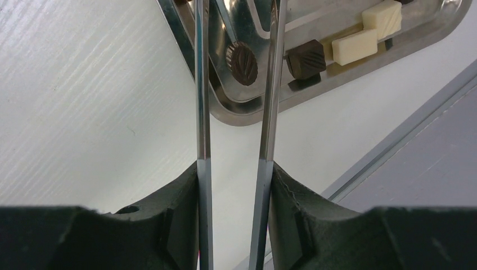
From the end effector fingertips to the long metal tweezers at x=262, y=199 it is 4.1 cm.
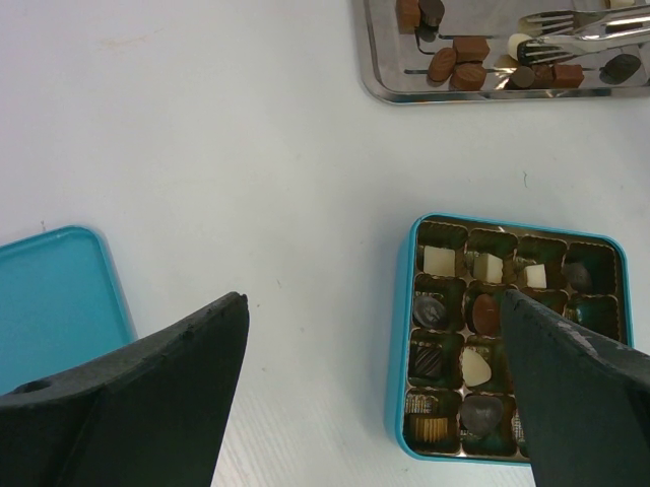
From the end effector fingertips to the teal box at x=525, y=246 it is 25.2 cm.
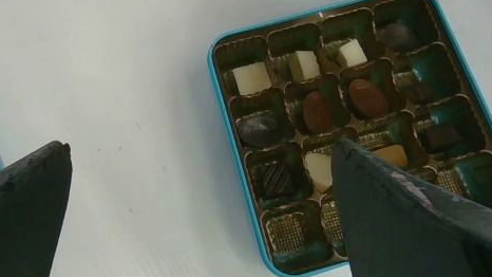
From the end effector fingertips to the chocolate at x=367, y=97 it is 24.9 cm.
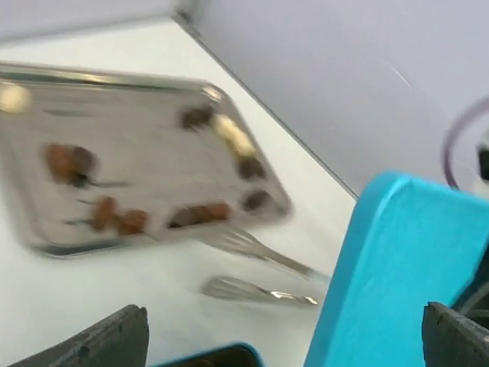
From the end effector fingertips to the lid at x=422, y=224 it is 11.7 cm.
